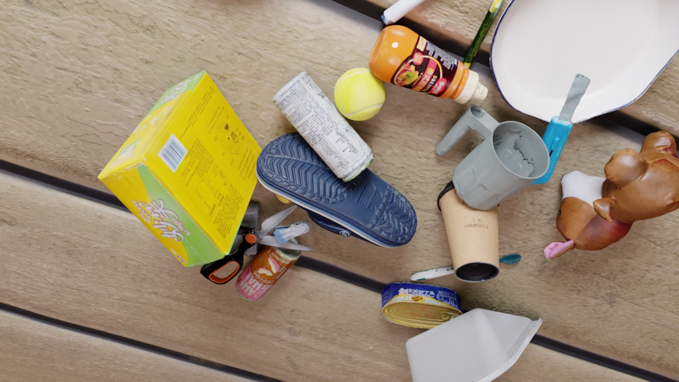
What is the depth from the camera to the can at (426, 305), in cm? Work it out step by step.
Edges: (381, 302), (461, 310)
Actual size across the view ~ 14.7 cm
Apparent size = sqrt((461 - 381)**2 + (310 - 302)**2) = 80 px
Focal length ~ 490 px
Depth = focal length * actual size / apparent size = 490 * 14.7 / 80 = 90.0 cm
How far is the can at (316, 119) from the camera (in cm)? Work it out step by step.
Edges: (286, 83), (360, 172)
Actual size across the view ~ 15.1 cm
Apparent size = sqrt((360 - 286)**2 + (172 - 83)**2) = 116 px
Depth = focal length * actual size / apparent size = 490 * 15.1 / 116 = 63.8 cm
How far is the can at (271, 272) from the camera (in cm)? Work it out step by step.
Edges: (288, 249), (242, 297)
Actual size across the view ~ 11.7 cm
Apparent size = sqrt((288 - 242)**2 + (297 - 249)**2) = 66 px
Depth = focal length * actual size / apparent size = 490 * 11.7 / 66 = 86.9 cm
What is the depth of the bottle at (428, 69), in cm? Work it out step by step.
Edges: (371, 51), (487, 90)
Actual size across the view ~ 14.7 cm
Apparent size = sqrt((487 - 371)**2 + (90 - 51)**2) = 122 px
Depth = focal length * actual size / apparent size = 490 * 14.7 / 122 = 59.0 cm
